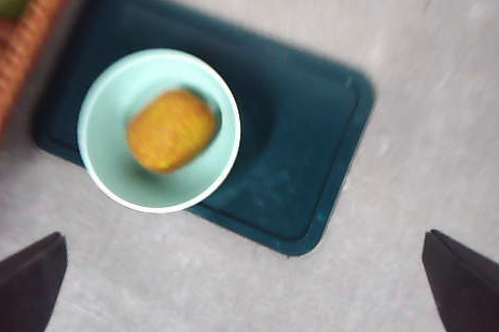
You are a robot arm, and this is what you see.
If the robot turned its wrist camera as little as possible so that the mint-green bowl near (x=104, y=155) just slipped out of view, would it turn left or right?
A) right
B) left
-> A) right
For the orange-brown fruit near (x=171, y=128) to come late in a sideways sweep across the picture, which side should the sweep start on, left or right?
A) left
B) right
-> B) right
